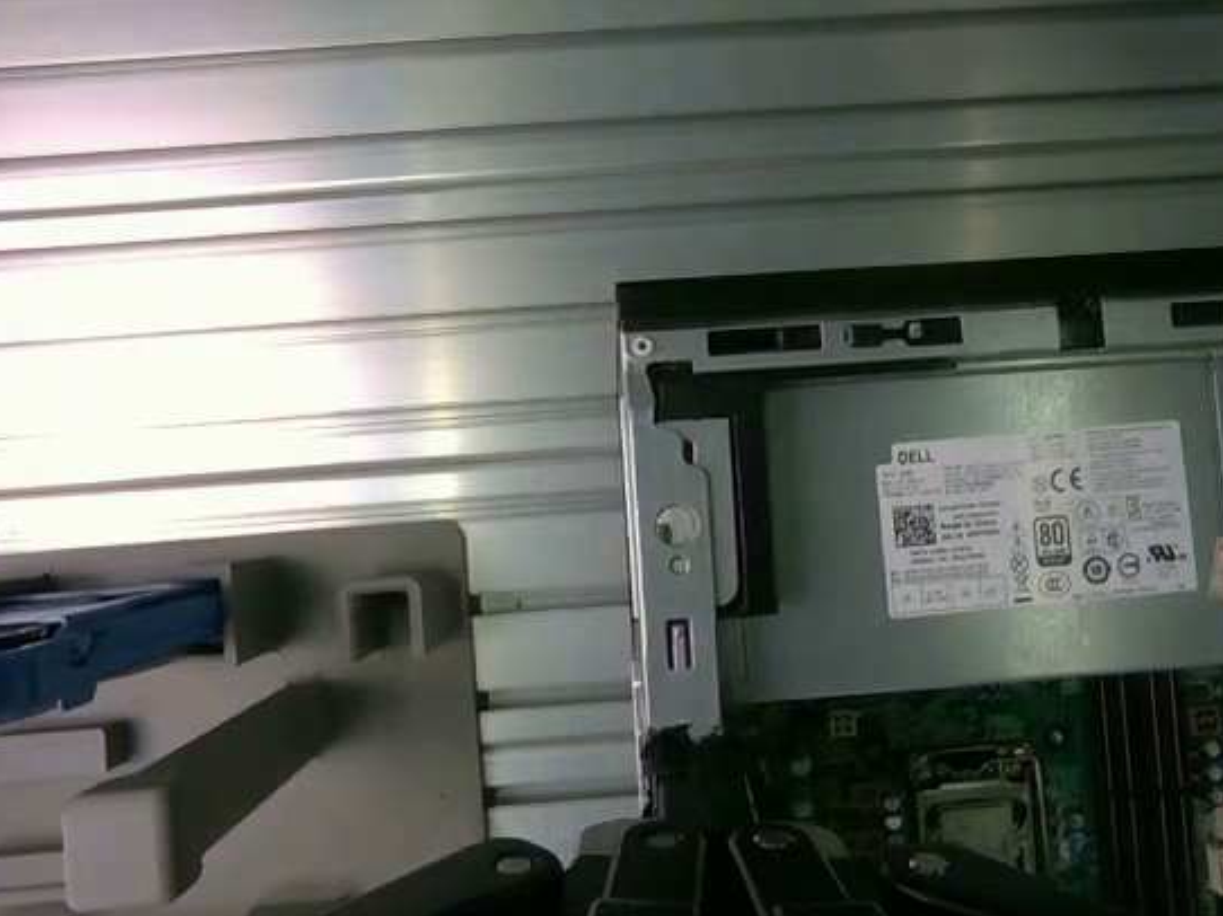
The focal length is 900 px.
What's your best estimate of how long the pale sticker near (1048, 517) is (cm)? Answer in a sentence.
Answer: Measured end to end, the pale sticker near (1048, 517) is approximately 7.6 cm.
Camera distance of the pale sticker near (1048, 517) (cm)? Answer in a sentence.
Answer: The depth of the pale sticker near (1048, 517) is 21.8 cm.
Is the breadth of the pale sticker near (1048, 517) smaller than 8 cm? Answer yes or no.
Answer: yes
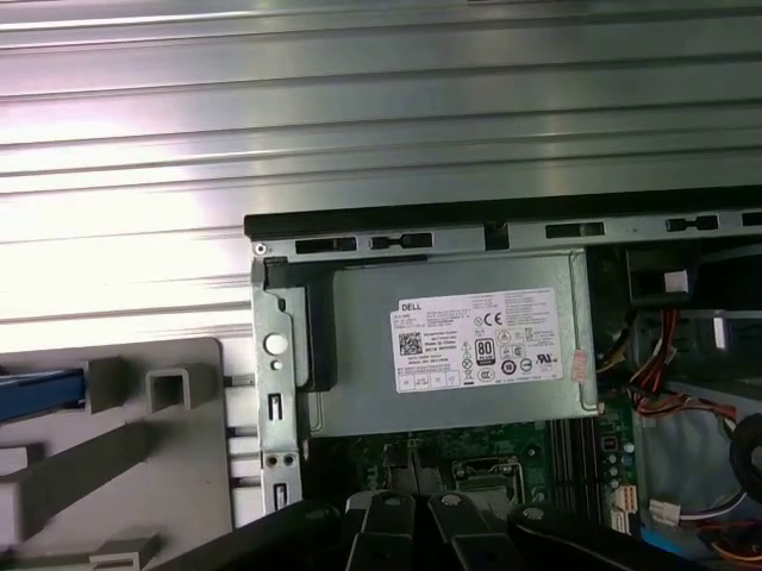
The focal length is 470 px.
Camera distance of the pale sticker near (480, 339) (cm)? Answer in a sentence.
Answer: The depth of the pale sticker near (480, 339) is 21.7 cm.
